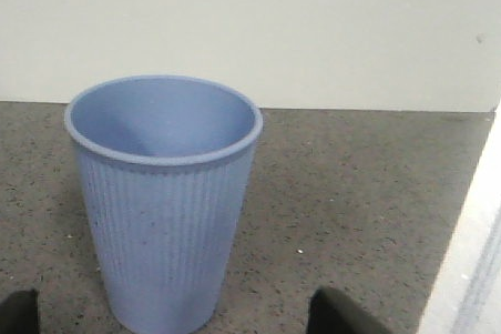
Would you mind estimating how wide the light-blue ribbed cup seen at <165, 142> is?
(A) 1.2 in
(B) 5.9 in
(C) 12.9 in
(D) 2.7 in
(D)
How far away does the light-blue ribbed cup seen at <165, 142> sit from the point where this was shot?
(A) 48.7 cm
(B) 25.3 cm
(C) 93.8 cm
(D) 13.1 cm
(B)
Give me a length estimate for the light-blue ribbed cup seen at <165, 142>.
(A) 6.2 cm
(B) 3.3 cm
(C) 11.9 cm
(C)
